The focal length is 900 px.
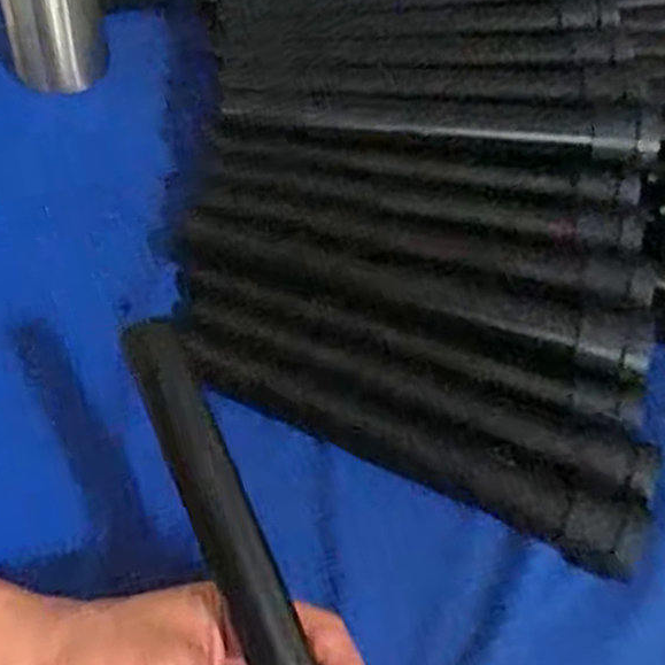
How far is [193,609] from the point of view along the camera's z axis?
351mm

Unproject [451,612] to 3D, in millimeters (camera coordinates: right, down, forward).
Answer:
(52, 128, 435)

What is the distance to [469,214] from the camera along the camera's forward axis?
0.517 metres

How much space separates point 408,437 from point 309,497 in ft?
0.197

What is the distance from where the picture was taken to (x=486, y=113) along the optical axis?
0.532 meters

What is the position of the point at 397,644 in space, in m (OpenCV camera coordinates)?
(0.027, 0.140, 0.425)

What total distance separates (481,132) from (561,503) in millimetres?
210

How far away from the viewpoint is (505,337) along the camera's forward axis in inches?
19.05

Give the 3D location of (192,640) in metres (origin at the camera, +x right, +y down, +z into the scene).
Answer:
(-0.054, 0.115, 0.341)

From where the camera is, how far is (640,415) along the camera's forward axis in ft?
1.520

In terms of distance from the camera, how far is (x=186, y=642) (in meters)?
0.340

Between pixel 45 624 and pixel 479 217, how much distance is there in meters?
0.313

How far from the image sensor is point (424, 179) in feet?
1.734

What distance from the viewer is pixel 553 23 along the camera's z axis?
0.577 metres

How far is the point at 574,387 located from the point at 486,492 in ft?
0.224

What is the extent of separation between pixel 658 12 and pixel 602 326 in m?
0.262

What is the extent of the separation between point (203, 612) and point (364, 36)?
384mm

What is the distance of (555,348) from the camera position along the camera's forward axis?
18.83 inches
